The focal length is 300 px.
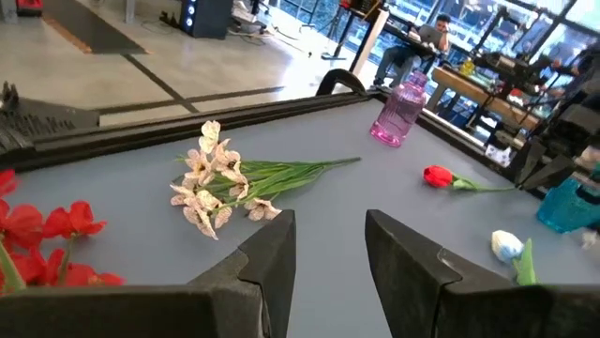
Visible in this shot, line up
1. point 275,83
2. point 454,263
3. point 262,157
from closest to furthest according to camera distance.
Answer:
1. point 454,263
2. point 262,157
3. point 275,83

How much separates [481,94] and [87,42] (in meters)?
2.743

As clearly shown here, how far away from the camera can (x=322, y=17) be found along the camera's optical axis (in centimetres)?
483.8

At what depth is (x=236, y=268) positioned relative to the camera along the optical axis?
65 millimetres

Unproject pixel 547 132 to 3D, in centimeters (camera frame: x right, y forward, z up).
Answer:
(39.8, 49.0, 6.4)

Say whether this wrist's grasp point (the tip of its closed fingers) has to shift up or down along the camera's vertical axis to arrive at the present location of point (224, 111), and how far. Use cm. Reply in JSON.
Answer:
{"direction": "up", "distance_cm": 9.7}

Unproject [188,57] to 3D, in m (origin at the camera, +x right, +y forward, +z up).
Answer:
(-1.043, 2.761, 1.042)

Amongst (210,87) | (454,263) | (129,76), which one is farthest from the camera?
(210,87)

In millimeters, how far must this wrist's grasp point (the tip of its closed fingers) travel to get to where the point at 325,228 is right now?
204

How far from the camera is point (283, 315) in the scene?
0.081 metres

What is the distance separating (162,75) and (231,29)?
1.956 m

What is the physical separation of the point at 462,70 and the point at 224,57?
2212 millimetres

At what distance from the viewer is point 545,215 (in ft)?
1.743

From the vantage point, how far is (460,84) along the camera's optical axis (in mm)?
1778

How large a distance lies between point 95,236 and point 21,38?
2.565 m

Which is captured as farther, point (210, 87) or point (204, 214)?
point (210, 87)

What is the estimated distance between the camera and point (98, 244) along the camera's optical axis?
205mm

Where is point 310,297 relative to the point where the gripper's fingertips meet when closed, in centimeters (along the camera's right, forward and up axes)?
(-0.4, 12.9, -7.9)

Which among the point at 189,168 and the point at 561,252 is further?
the point at 561,252

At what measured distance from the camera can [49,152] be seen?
0.761 feet

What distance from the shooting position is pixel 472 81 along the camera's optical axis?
1.888 metres

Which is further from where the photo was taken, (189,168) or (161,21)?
(161,21)

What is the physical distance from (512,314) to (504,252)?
0.405 metres

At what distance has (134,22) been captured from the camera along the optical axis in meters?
2.940

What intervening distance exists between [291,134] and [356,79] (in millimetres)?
298

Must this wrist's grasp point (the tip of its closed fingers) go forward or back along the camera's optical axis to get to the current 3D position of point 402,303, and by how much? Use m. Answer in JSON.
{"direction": "back", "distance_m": 0.033}

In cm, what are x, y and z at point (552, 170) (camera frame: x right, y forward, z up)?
(38.2, 46.0, 0.2)
